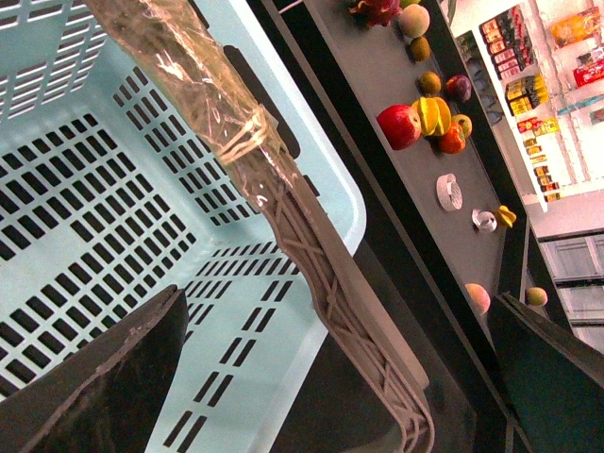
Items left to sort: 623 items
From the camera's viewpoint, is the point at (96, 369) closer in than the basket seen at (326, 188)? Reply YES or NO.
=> YES
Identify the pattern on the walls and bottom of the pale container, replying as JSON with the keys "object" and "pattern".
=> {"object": "basket", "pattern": "rows of slotted holes"}
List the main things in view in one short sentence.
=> I see a pale basket with a brown handle, assorted fruit, a white ring-shaped item, colourful packages and dark gripper fingers.
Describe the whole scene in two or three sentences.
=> A pale plastic basket with a brown, wrapped handle fills much of the view, between two dark gripper fingers. Beyond it is a dark surface with scattered fruit and a few small items. Colourful packages are lined up on pale shelves in the background.
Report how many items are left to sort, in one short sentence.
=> There are 623 items left to sort.
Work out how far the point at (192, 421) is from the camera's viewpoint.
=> 24.0 centimetres
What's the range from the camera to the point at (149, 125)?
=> 38.7 centimetres
